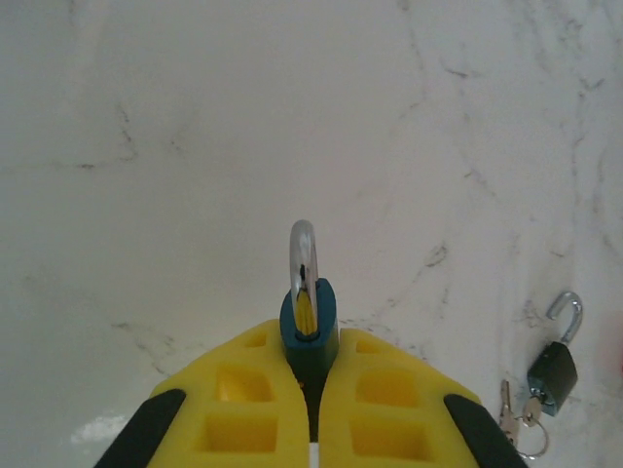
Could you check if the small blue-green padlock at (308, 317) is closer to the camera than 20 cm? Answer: yep
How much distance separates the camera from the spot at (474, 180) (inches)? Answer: Roughly 6.3 in from the viewpoint.
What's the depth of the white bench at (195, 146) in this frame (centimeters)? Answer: Roughly 9.5 cm from the viewpoint.
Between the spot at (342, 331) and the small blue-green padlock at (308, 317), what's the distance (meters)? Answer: Close to 0.021 m.
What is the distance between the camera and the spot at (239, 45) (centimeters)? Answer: The depth is 9.8 cm.
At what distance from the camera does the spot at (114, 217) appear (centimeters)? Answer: Depth: 8.7 cm.
